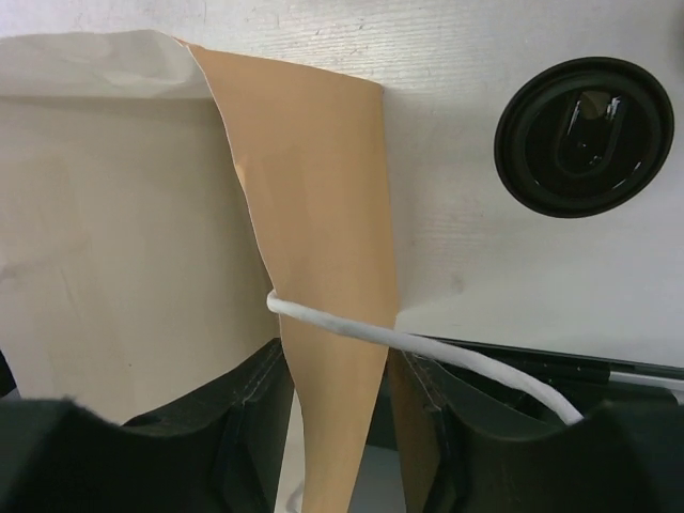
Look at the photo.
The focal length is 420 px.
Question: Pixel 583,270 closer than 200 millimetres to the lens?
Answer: no

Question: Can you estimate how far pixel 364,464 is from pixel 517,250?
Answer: Estimated: 317 millimetres.

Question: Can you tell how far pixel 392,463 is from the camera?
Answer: The camera is 492 millimetres from pixel 392,463.

